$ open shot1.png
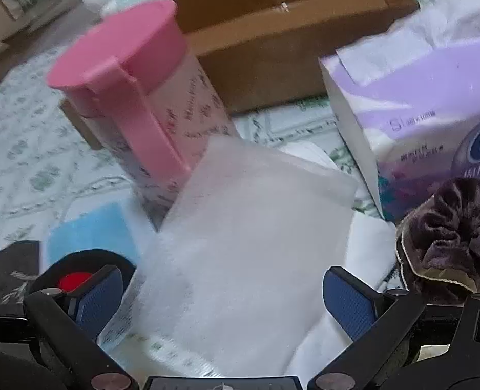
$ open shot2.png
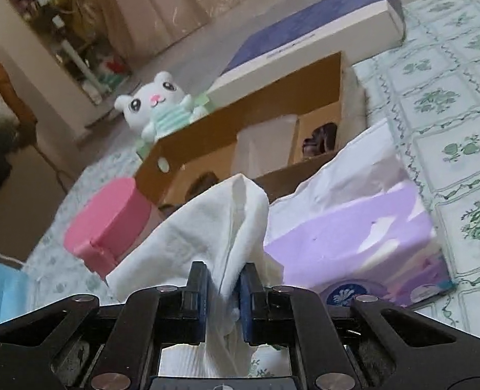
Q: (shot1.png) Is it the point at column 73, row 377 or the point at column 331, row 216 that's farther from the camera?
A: point at column 331, row 216
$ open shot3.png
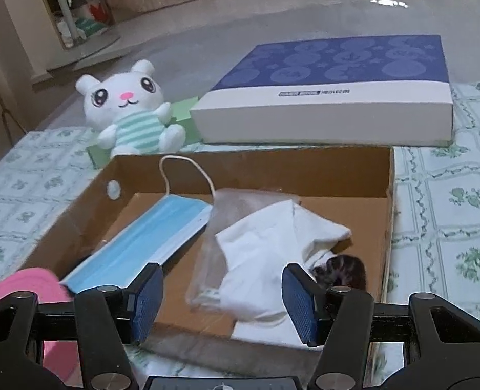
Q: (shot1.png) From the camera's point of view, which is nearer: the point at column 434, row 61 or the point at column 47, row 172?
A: point at column 434, row 61
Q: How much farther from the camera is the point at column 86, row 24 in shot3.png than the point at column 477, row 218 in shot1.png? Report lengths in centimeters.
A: 164.2
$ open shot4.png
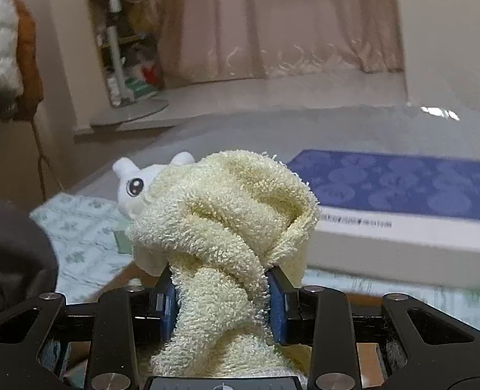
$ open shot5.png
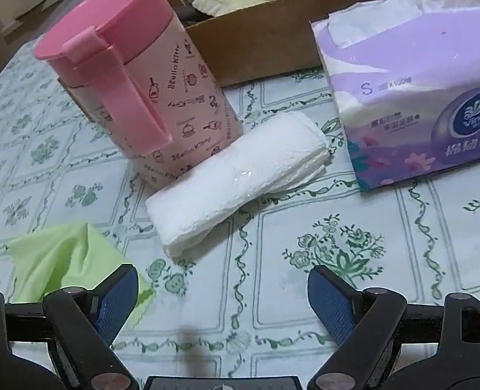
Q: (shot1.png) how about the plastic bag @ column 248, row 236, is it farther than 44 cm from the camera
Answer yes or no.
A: no
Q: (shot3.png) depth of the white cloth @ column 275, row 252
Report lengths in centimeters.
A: 32.1
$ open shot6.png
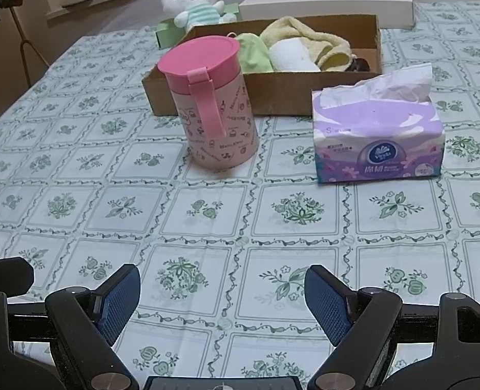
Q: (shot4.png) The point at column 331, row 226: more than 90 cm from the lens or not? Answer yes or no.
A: no
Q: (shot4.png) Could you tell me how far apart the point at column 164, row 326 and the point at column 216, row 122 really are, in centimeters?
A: 117.0
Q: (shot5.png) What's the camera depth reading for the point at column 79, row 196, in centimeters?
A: 31.2
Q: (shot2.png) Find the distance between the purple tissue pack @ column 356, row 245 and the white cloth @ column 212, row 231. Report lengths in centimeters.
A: 11.2
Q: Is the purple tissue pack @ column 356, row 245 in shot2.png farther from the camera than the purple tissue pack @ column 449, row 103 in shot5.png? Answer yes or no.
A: yes
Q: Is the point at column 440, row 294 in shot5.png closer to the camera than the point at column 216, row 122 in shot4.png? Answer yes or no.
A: yes
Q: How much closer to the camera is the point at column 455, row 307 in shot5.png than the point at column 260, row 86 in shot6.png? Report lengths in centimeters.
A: 39.4
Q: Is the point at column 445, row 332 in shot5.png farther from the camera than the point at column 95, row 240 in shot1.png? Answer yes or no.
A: no
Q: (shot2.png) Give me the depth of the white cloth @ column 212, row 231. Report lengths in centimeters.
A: 14.0
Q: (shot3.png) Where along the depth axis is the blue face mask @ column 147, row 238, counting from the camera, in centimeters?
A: 40.2
